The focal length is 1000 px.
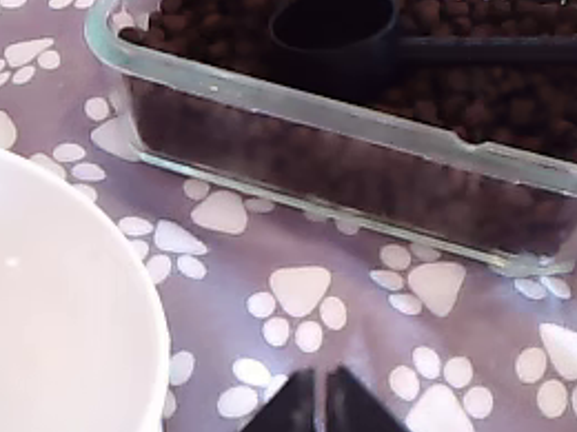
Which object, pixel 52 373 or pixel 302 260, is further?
pixel 302 260

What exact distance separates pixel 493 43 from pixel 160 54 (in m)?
0.110

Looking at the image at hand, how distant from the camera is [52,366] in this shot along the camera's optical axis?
0.268 meters

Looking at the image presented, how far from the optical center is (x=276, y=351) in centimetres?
31.8

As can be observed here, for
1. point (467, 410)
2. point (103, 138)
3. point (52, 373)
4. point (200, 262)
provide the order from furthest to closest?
point (103, 138)
point (200, 262)
point (467, 410)
point (52, 373)

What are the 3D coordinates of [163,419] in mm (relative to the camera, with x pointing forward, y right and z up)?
(301, -37, -61)

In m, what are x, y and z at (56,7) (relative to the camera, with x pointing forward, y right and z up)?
(0.417, -0.097, 0.087)

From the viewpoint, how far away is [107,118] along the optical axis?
0.376 m

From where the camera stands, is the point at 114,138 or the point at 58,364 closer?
the point at 58,364

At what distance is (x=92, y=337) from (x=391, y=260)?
0.116 metres

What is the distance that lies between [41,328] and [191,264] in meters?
0.071

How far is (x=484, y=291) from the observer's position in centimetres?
33.7

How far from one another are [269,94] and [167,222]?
0.066 meters

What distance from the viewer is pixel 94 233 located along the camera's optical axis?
0.914 feet

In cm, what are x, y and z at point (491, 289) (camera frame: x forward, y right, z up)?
(33.8, 6.8, -2.5)

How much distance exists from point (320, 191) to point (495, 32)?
0.088m

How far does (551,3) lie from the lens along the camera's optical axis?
36.7cm

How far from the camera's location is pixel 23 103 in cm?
38.0

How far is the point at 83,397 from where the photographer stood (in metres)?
0.261

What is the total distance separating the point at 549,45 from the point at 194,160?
12.7 centimetres

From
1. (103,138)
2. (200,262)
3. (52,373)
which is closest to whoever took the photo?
(52,373)

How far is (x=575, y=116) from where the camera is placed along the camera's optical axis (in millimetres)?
336
